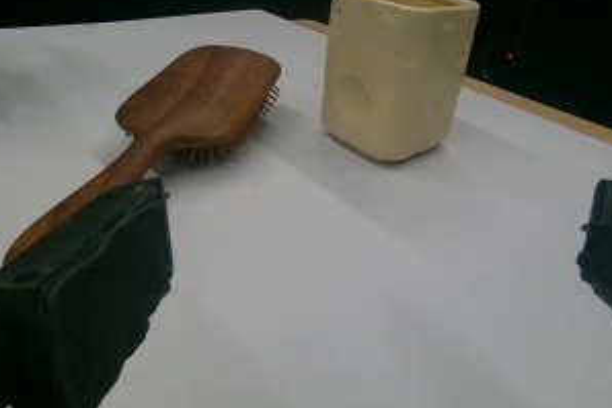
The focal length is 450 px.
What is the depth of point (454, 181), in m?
0.309
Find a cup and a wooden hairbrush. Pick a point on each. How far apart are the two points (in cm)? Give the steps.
Cup: pixel (401, 27), depth ≈ 26.6 cm
Wooden hairbrush: pixel (189, 117), depth ≈ 26.8 cm
Offset across the image ≈ 13.8 cm
Depth offset = 26.8 - 26.6 = 0.2 cm
Straight-line distance = √(offset across the image² + depth offset²) = √(13.8² + 0.2²) = 13.8 cm
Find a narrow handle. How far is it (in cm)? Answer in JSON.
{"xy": [130, 167], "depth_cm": 23.6}
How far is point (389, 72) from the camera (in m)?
0.280
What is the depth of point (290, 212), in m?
0.262
